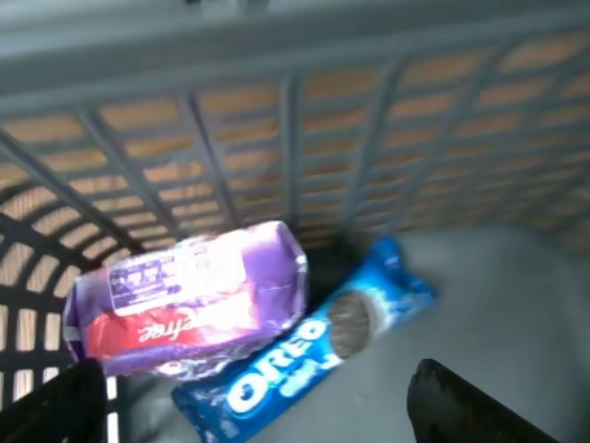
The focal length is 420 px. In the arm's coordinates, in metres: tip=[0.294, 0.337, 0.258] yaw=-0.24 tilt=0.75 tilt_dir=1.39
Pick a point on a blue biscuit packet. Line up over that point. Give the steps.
Blue biscuit packet: pixel (311, 350)
Spot straight below the gripper: (268, 367)
Offset right in the picture ≈ 0.030 m
Offset up in the picture ≈ 0.011 m
Picture right, in the arm's axes = (cos(yaw), sin(yaw)) = (cos(-0.24), sin(-0.24)) = (0.971, -0.238)
Picture up, in the arm's axes = (-sin(yaw), cos(yaw)) = (0.238, 0.971)
Move = offset right * picture right + offset up * picture up = 0.030 * (0.971, -0.238) + 0.011 * (0.238, 0.971) = (0.032, 0.004) m
Target = tip + move = (0.294, 0.337) + (0.032, 0.004) = (0.326, 0.341) m
Distance to move = sqrt(0.032^2 + 0.004^2) = 0.032 m
Lined up before moving (within 0.02 m)? 0.032 >= 0.02, so no
